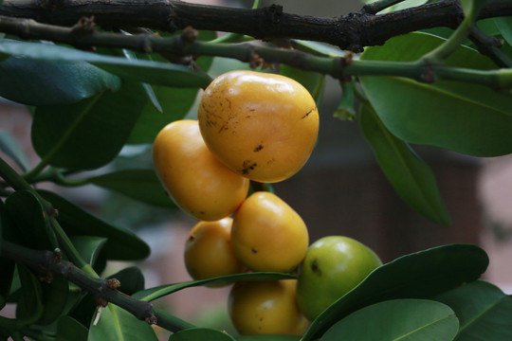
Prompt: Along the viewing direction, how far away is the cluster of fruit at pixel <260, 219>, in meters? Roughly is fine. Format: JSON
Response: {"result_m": 0.34}

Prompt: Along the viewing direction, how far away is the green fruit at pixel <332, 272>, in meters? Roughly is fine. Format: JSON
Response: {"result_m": 0.34}

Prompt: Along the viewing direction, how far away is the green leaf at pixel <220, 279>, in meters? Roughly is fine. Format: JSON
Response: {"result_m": 0.33}

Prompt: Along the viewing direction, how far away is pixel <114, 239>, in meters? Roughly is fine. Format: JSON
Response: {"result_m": 0.39}

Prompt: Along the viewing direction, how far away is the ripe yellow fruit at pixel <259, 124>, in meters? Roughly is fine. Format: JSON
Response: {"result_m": 0.30}

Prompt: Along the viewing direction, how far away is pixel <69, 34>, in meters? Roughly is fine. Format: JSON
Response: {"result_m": 0.26}

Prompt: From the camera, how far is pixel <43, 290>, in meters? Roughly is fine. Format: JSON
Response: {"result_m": 0.33}

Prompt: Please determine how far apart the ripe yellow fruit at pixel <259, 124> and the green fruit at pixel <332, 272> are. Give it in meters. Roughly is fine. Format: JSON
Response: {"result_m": 0.08}

